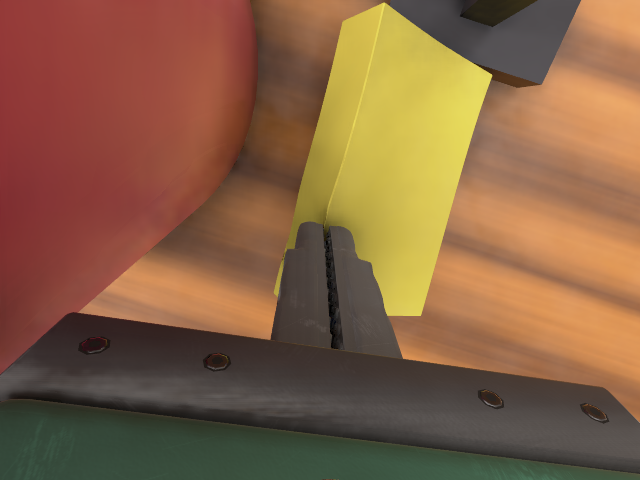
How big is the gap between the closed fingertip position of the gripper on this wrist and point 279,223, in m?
0.123

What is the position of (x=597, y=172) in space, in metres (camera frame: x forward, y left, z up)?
(0.270, -0.198, 0.048)

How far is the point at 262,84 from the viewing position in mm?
270

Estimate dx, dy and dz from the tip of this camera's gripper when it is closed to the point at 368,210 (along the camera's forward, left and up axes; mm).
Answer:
(9, -24, 19)

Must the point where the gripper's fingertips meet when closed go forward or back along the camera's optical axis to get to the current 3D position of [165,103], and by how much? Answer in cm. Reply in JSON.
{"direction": "back", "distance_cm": 6.4}

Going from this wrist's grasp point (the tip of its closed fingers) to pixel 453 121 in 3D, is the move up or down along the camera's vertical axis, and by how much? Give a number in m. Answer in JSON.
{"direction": "up", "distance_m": 0.072}

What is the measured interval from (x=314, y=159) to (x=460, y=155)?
0.093 metres

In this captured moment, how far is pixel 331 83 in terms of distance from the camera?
200 mm

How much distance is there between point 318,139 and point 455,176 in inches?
3.51

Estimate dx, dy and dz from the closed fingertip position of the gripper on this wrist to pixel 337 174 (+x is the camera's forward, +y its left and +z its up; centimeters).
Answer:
(-0.6, -0.7, 3.4)

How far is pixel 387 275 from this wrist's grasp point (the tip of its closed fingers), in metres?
0.050

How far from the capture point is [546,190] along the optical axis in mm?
277

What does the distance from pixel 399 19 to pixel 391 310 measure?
0.153 metres

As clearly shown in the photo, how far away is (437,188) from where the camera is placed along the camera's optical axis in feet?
0.727

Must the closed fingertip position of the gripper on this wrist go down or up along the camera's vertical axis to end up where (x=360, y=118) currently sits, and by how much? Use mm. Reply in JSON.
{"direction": "up", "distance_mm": 61}

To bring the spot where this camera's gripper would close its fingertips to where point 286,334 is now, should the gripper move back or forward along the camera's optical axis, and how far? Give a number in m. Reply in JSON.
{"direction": "back", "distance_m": 0.091}

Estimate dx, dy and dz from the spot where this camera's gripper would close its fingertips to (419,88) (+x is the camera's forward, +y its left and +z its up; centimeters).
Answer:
(1.3, -5.1, 8.3)

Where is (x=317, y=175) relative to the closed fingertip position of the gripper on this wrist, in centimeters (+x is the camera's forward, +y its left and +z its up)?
(0.7, 0.2, 3.6)

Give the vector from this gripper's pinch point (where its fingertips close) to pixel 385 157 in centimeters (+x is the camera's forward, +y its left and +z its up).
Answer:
(0.8, -3.3, 4.6)

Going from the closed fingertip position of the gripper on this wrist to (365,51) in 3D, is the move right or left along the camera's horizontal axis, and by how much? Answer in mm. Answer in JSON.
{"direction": "right", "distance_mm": 21}
